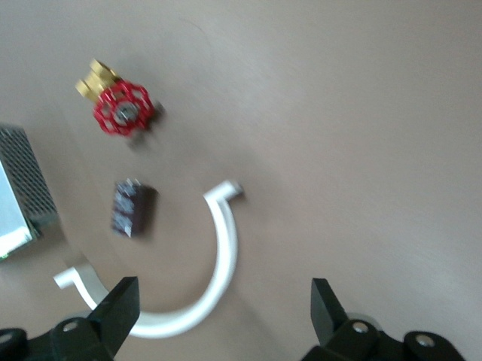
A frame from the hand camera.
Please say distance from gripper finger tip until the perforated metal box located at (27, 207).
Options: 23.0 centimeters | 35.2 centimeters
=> 23.0 centimeters
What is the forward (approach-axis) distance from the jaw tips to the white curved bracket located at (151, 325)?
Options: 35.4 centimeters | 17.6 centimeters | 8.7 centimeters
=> 8.7 centimeters
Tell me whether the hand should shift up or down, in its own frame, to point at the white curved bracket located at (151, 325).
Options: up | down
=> down
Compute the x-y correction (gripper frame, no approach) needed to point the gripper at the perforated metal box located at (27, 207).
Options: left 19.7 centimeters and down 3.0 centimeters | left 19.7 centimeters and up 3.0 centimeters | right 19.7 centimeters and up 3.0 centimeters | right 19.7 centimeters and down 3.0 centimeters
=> left 19.7 centimeters and up 3.0 centimeters
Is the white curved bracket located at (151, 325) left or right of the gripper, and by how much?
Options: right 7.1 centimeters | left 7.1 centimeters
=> left 7.1 centimeters
